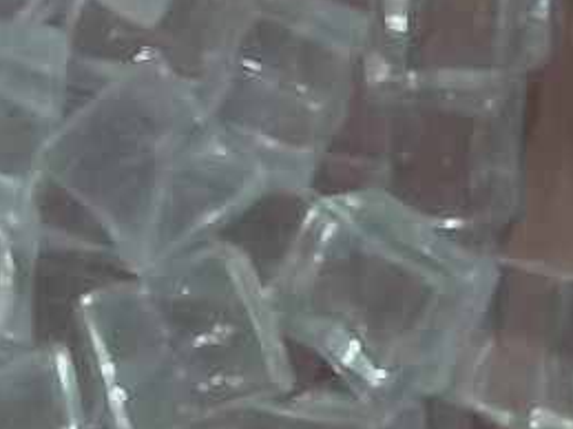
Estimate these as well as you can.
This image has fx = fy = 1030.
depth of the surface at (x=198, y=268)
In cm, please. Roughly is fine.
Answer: 14 cm
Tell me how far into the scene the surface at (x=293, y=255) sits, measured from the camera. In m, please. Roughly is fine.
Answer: 0.15 m
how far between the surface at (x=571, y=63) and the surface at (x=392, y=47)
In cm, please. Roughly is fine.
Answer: 3 cm
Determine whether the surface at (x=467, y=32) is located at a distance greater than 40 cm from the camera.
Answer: Nope
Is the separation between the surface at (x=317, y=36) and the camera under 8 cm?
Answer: Nope
